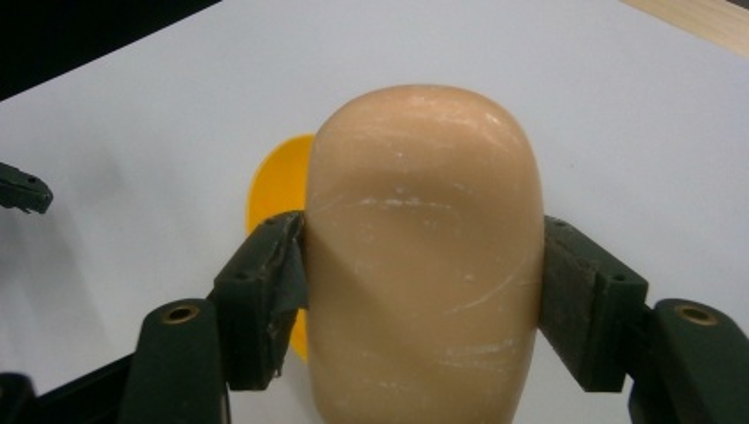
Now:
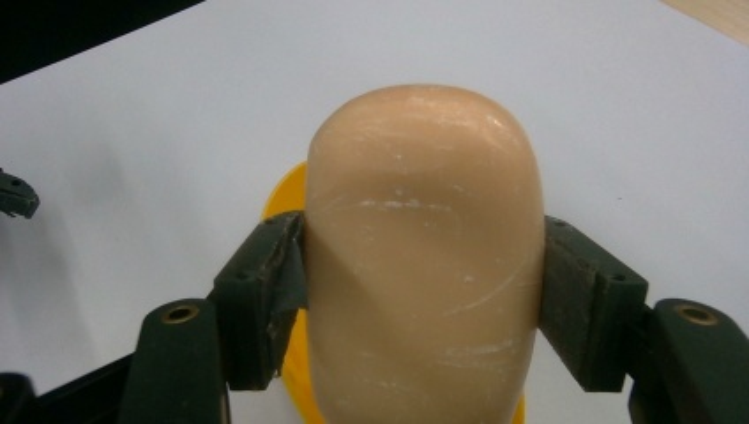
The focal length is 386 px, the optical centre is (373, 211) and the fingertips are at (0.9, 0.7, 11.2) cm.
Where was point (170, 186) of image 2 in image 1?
[168, 183]
